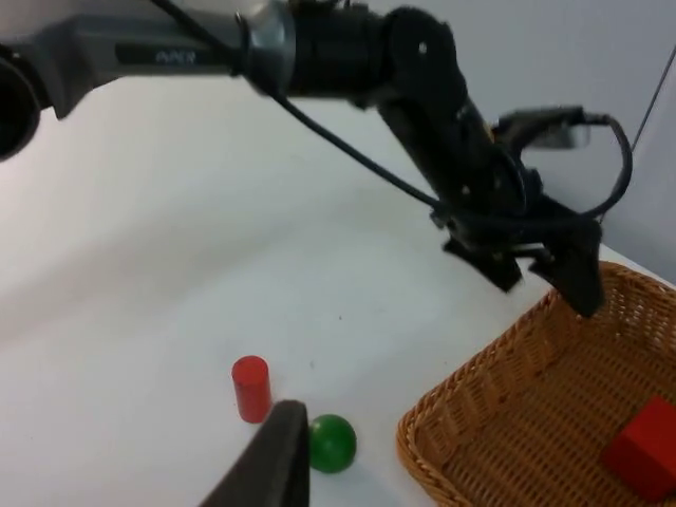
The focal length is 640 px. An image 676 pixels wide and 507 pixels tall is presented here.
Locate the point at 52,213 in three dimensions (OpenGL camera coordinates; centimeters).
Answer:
(-31.4, 6.4, -71.8)

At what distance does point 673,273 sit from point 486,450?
327mm

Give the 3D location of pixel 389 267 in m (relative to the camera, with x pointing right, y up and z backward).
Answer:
(0.055, 0.004, -0.672)

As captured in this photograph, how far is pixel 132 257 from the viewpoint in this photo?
2.216 feet

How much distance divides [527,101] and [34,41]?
1.791ft

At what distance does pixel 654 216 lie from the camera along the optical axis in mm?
675

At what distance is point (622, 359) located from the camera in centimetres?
58.3

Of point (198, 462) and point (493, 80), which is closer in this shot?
point (198, 462)

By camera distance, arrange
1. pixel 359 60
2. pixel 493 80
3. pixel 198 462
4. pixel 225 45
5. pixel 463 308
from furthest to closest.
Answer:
pixel 493 80 → pixel 463 308 → pixel 198 462 → pixel 359 60 → pixel 225 45

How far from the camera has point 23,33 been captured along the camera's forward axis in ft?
0.99

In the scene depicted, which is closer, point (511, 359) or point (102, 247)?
point (511, 359)

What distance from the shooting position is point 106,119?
0.84m

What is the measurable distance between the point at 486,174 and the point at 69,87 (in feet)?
0.85

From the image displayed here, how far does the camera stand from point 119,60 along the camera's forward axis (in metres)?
0.34

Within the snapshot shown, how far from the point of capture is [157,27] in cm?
33.9

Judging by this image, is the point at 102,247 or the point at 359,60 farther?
the point at 102,247

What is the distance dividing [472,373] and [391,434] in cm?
8.9

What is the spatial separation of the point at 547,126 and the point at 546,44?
0.25 m

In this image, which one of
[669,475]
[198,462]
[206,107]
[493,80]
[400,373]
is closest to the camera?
[669,475]

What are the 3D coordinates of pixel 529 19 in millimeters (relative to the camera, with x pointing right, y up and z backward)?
(196, 257, -660)

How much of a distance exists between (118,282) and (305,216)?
0.694ft

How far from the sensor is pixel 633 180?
2.199 feet

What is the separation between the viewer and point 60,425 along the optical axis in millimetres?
541
